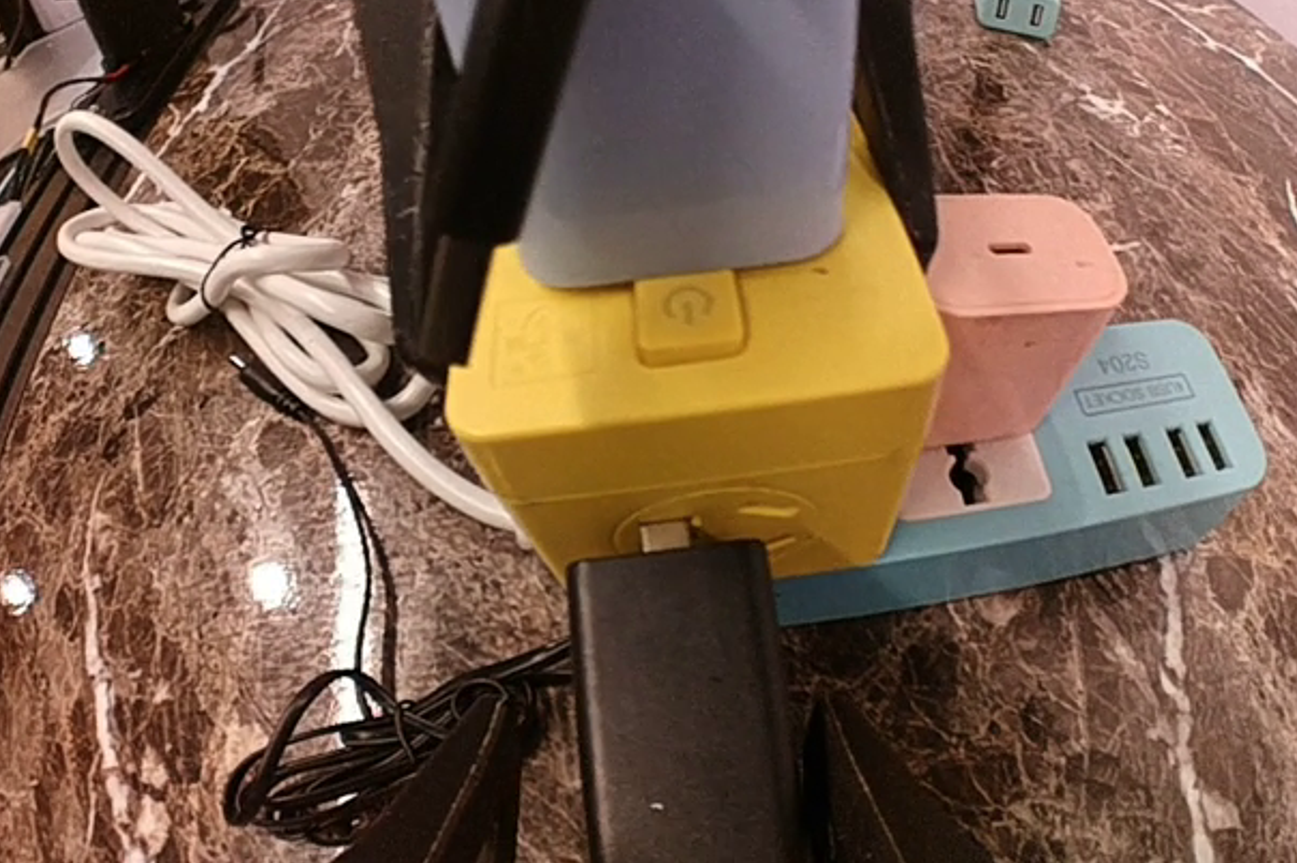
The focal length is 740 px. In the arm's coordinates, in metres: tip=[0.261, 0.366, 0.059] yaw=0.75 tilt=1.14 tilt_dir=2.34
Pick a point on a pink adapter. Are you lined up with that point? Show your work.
Pink adapter: at (1029, 282)
Spot straight below the gripper: (665, 732)
Offset right in the picture ~ 0.060 m
Offset up in the picture ~ 0.060 m
Picture right, in the arm's axes = (cos(yaw), sin(yaw)) = (cos(0.75), sin(0.75)) = (0.732, 0.682)
Picture up, in the arm's axes = (-sin(yaw), cos(yaw)) = (-0.682, 0.732)
Move = offset right * picture right + offset up * picture up = 0.060 * (0.732, 0.682) + 0.060 * (-0.682, 0.732) = (0.003, 0.085) m
Target = tip + move = (0.261, 0.366) + (0.003, 0.085) = (0.264, 0.451) m
Distance to move = sqrt(0.003**2 + 0.085**2) = 0.085 m
Lined up (within 0.02 m)? 0.085 >= 0.02, so no
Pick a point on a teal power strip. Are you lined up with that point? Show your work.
Teal power strip: at (1147, 443)
Spot straight below the gripper: (665, 732)
Offset right in the picture ~ 0.104 m
Offset up in the picture ~ 0.053 m
Picture right, in the arm's axes = (cos(yaw), sin(yaw)) = (cos(0.75), sin(0.75)) = (0.732, 0.682)
Picture up, in the arm's axes = (-sin(yaw), cos(yaw)) = (-0.682, 0.732)
Move = offset right * picture right + offset up * picture up = 0.104 * (0.732, 0.682) + 0.053 * (-0.682, 0.732) = (0.040, 0.110) m
Target = tip + move = (0.261, 0.366) + (0.040, 0.110) = (0.301, 0.476) m
Distance to move = sqrt(0.040**2 + 0.110**2) = 0.117 m
Lined up (within 0.02 m)? 0.117 >= 0.02, so no
